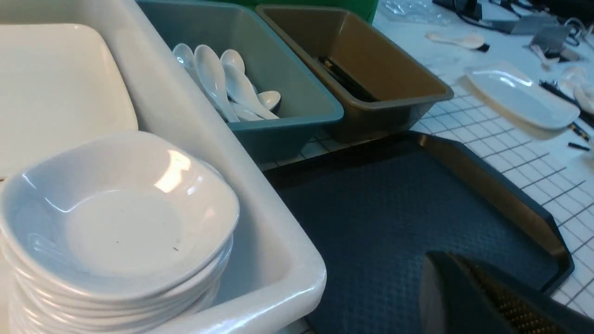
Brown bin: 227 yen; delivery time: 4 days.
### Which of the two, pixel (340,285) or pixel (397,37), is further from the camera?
Pixel (397,37).

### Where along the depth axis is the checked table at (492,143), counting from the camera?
Around 0.768 metres.

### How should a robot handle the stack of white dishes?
Grip gently and keep them level.

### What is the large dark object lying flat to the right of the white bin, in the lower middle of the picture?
It is a black tray with a raised rim.

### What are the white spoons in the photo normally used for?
They are normally used for scooping up and eating food such as soup.

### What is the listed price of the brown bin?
The brown bin is listed at 227 yen.

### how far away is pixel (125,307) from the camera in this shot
Around 0.225 metres.

